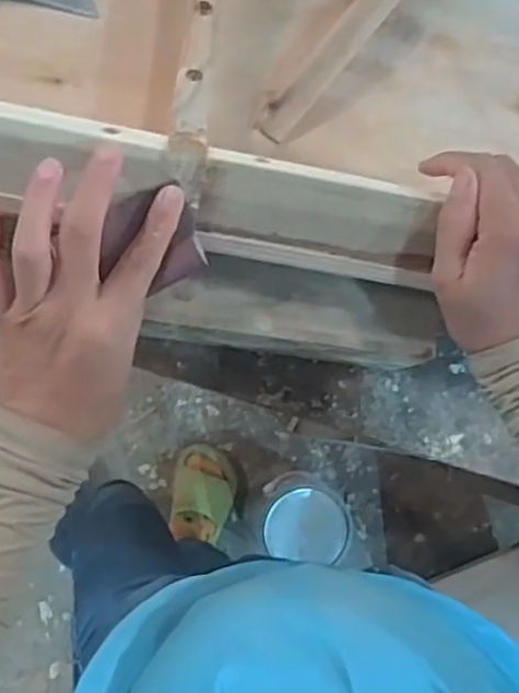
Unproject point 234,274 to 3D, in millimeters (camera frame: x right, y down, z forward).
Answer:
(-15, -41, 411)

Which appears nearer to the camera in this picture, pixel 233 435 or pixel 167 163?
pixel 167 163

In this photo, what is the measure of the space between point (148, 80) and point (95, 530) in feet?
1.580

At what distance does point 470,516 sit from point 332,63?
1.084 meters

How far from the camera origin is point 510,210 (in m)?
0.370

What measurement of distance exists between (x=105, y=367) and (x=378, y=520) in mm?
1113

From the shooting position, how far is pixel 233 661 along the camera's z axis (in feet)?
1.137

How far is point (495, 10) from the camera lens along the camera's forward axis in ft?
1.678

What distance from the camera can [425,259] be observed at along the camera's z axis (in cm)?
39.6

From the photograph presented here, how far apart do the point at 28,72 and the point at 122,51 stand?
62 mm

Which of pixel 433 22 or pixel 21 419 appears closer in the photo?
pixel 21 419

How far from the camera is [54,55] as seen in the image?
44.4 centimetres

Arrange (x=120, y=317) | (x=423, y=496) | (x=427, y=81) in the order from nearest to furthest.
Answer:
1. (x=120, y=317)
2. (x=427, y=81)
3. (x=423, y=496)

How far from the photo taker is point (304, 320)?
42.0 cm

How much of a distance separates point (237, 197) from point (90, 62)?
0.523 feet

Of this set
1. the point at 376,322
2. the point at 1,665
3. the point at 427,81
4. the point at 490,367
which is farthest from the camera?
the point at 1,665

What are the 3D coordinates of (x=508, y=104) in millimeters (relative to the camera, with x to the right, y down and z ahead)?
(178, -172, 514)

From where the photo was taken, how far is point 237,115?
0.460 m

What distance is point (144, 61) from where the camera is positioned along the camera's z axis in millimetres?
457

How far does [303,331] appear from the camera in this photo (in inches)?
16.52

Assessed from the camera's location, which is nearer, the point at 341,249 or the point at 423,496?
the point at 341,249

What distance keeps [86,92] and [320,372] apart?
0.238 metres

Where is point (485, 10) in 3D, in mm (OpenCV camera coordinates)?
(159, -235, 510)
